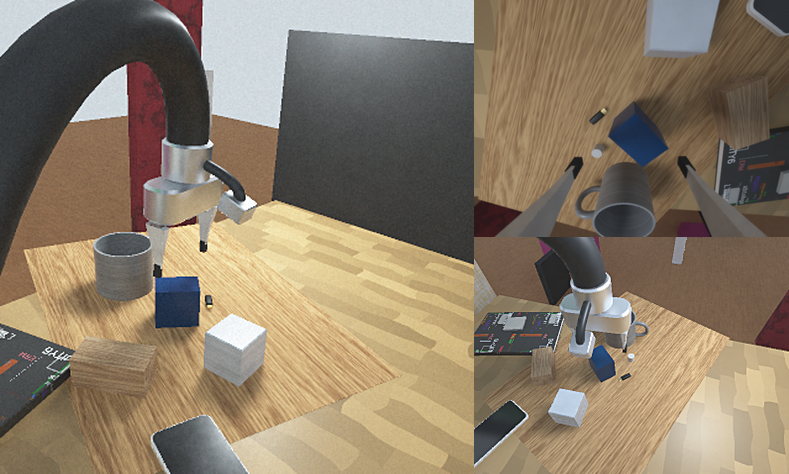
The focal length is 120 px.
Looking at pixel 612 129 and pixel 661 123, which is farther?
pixel 661 123

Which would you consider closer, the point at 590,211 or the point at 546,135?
the point at 590,211

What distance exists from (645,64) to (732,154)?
0.688ft

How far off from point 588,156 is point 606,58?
0.166 metres

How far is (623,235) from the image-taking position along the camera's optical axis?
19.2cm

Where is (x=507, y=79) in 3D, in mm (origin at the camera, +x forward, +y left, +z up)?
(170, 176, 55)

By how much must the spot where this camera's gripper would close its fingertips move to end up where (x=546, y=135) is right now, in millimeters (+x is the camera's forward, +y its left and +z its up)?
(87, 143, 12)

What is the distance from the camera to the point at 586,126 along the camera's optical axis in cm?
19.8

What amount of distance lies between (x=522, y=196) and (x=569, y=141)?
0.603 ft

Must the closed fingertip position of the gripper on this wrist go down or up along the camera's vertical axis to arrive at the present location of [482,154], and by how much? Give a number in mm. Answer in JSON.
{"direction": "down", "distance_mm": 25}

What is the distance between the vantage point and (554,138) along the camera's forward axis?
0.205 m

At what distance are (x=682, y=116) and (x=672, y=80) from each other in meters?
0.061

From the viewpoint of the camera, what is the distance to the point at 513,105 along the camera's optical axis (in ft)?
0.602

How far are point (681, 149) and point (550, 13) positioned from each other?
0.888 feet

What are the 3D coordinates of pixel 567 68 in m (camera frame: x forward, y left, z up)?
(0.166, 0.089, 0.069)

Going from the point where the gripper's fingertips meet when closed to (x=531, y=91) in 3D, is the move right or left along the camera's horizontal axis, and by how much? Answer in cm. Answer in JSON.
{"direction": "left", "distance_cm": 14.5}

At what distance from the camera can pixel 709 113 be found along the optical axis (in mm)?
192

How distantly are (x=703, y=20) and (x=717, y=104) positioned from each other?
0.109m

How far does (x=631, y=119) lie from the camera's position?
5.17 inches

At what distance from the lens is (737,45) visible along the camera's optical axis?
0.158 metres

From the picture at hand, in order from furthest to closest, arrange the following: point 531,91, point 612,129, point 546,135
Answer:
point 546,135, point 531,91, point 612,129

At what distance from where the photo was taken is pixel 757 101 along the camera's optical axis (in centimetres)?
14.5

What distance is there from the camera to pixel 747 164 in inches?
8.42

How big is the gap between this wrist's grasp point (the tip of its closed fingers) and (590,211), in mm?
136

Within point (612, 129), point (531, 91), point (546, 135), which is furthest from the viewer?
point (546, 135)

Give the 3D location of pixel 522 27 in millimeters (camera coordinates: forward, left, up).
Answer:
(148, 135, 112)
